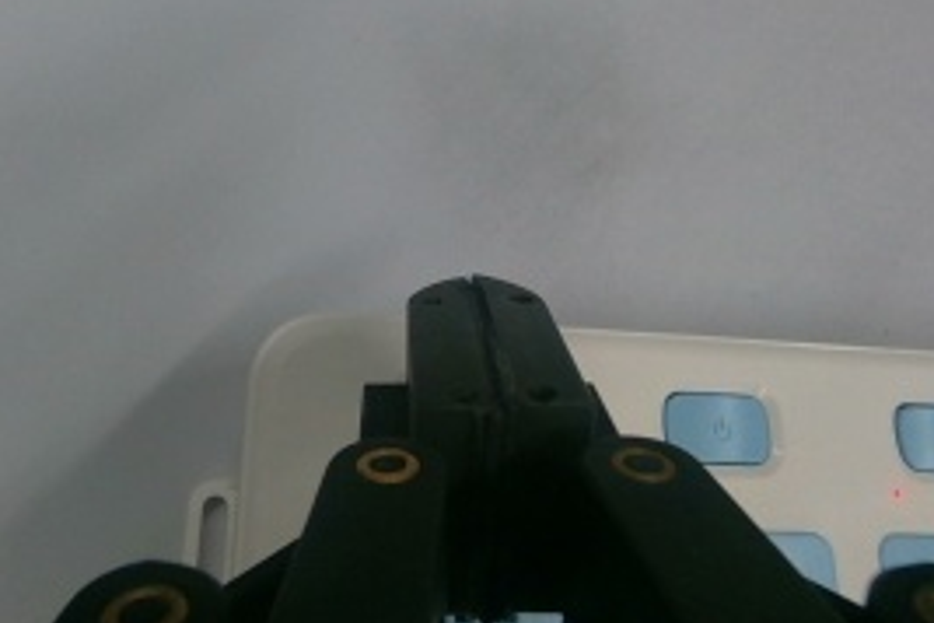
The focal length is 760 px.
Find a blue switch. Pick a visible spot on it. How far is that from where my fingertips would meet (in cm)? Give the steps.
Where the fingertips would meet: pixel (463, 344), depth ~ 11.4 cm
Blue switch: pixel (715, 425), depth ~ 12.5 cm
Forward = object depth - fingertip depth = 12.5 - 11.4 = 1.1 cm
Right of the fingertips ~ 4.2 cm
Down from the fingertips ~ 1.4 cm
Total distance = sqrt(forward**2 + right**2 + down**2) = sqrt(1.1**2 + 4.2**2 + 1.4**2) = 4.6 cm
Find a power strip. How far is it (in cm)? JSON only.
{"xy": [900, 460], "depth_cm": 12.8}
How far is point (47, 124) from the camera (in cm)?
15.4
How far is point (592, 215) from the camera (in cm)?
16.7
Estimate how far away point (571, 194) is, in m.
0.168
